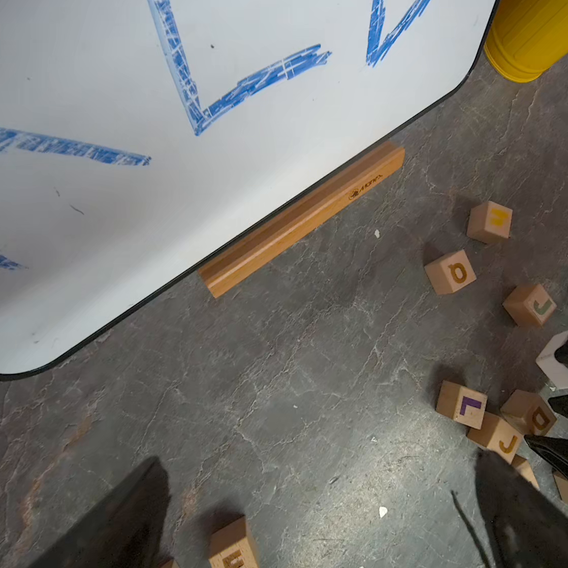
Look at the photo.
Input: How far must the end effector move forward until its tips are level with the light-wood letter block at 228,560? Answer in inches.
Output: Close to 3.0 in.
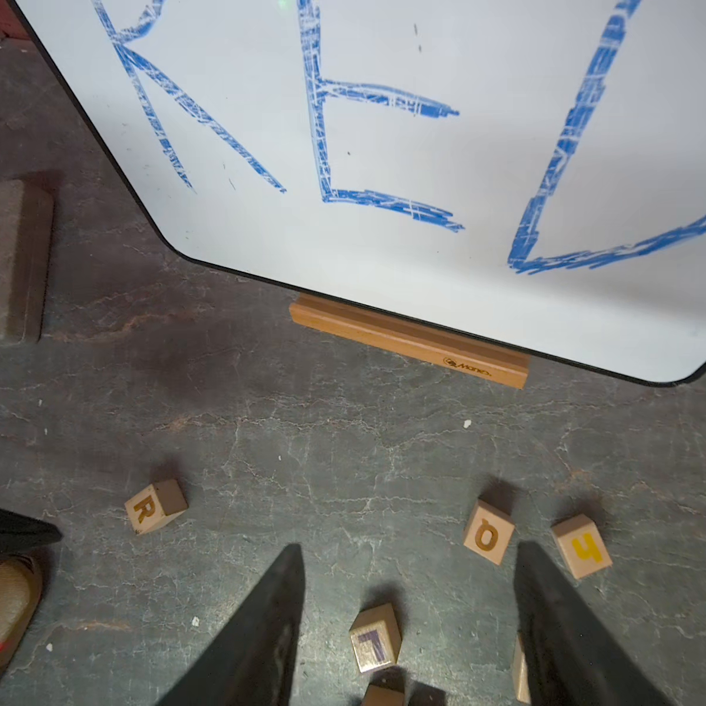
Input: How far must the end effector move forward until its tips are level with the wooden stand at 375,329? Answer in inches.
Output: Close to 8.5 in.
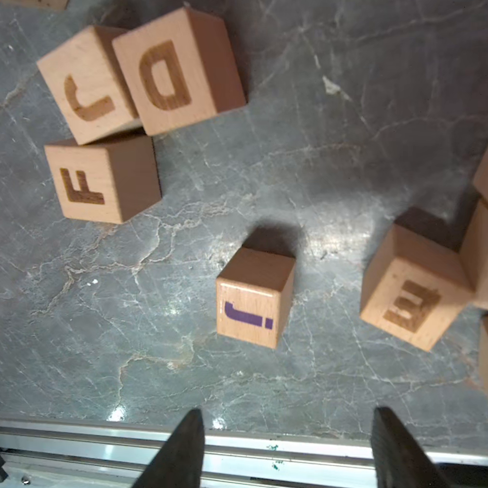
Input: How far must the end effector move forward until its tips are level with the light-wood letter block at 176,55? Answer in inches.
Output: Close to 2.2 in.
